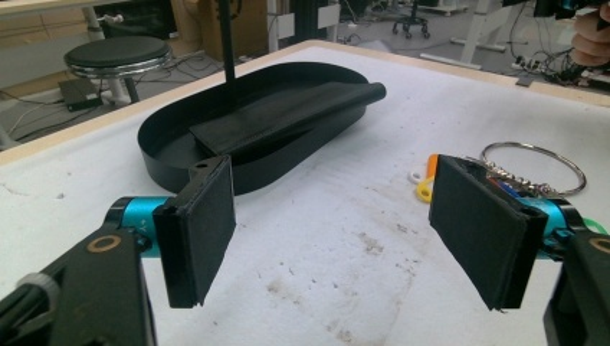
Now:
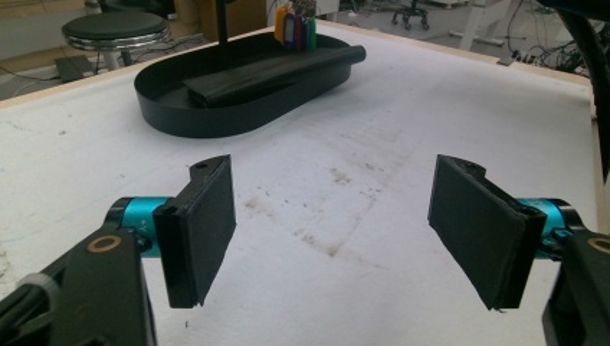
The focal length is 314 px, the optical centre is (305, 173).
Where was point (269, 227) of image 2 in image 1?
[298, 319]
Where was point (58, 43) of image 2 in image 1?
[61, 69]
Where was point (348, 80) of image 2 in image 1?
[365, 114]
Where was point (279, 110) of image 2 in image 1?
[296, 159]
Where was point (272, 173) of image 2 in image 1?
[294, 243]
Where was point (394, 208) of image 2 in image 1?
[438, 285]
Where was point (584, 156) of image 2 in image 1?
out of view
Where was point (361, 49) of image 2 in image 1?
[381, 87]
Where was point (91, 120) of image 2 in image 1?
[92, 178]
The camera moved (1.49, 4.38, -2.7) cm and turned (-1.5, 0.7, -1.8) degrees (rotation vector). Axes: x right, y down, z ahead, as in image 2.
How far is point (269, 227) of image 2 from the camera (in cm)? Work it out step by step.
Match in image 1: (298, 319)
Lens distortion: small
Corrected for the turn = (298, 319) rotated by (1.5, -0.7, 1.8) degrees = (290, 309)
Disparity in y = 309 - 227 = 82 px
Pixels from centre = 309 - 173 = 136 px
Depth = (focal length * move down - pixels from centre * move ahead) / disparity = (314 * 4.38 - 136 * (-2.7)) / 82 = (1375.32 - (-367.2)) / 82 = 1742.52 / 82 = 21.3 cm
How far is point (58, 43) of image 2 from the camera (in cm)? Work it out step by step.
Match in image 1: (61, 69)
Lens distortion: small
Corrected for the turn = (61, 69) rotated by (1.5, -0.7, 1.8) degrees = (56, 51)
Disparity in y = 51 - 43 = 8 px, too small to triangulate
Estimated depth ≈ 156.9 cm
